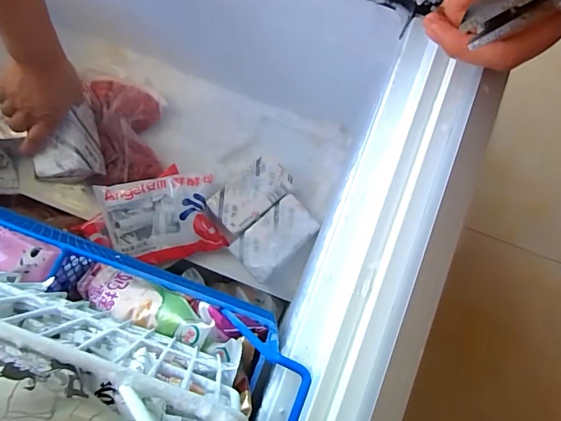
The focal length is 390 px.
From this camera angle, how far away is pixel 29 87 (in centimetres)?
45.7

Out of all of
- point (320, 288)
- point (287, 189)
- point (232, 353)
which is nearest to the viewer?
point (320, 288)

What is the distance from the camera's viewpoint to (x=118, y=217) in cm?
57.6

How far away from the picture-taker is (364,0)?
351 mm

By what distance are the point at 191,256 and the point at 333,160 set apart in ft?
0.866

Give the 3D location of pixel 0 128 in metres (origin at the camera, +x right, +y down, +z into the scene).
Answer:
(-0.409, -0.119, 0.585)

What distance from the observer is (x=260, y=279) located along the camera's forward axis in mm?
544

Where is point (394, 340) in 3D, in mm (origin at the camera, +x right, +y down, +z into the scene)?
(63, 72, 215)

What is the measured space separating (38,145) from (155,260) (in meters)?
0.221

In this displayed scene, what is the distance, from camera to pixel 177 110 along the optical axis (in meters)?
0.637

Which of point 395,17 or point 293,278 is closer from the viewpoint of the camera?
point 395,17

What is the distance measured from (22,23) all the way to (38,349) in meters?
0.344

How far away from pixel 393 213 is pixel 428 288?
5.6 cm

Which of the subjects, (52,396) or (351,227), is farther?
(351,227)

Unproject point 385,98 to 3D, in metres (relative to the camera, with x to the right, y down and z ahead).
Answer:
(0.081, -0.086, 0.301)

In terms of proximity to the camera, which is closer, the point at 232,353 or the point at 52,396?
the point at 52,396

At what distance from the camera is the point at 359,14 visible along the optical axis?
37.0 centimetres

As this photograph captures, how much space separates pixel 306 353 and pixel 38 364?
0.157 m

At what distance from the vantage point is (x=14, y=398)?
16.7cm

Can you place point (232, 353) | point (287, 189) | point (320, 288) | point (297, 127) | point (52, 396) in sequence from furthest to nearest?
point (297, 127), point (287, 189), point (232, 353), point (320, 288), point (52, 396)

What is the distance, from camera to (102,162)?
59.1 centimetres

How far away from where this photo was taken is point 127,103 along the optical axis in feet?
1.998

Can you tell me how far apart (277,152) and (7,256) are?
0.389 m
